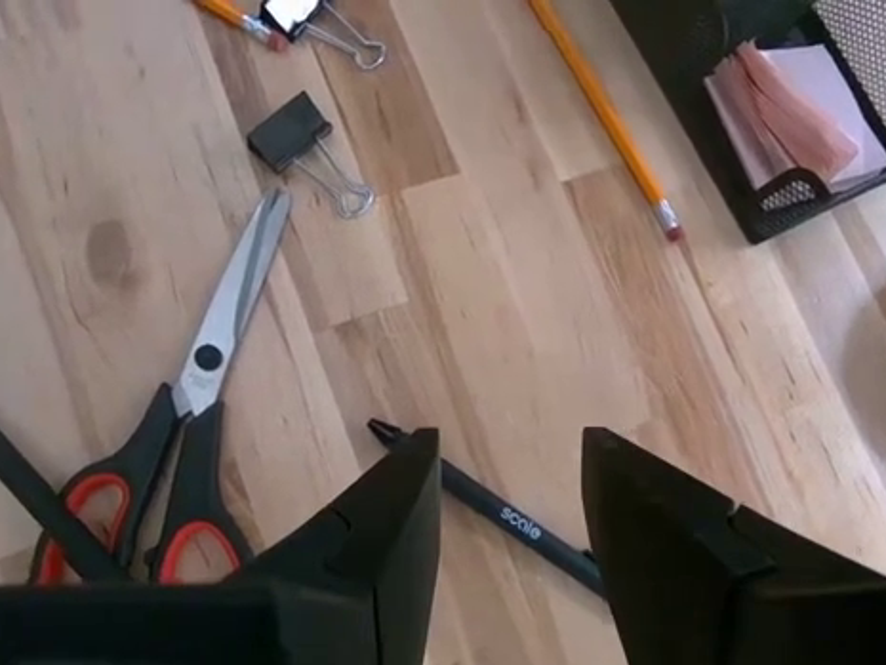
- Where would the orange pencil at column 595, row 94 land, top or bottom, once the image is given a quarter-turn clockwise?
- bottom
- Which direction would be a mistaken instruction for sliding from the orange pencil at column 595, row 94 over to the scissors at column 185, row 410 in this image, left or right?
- right
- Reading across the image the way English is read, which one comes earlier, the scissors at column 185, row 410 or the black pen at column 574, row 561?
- the scissors
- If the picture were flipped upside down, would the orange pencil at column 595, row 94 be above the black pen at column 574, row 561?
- no
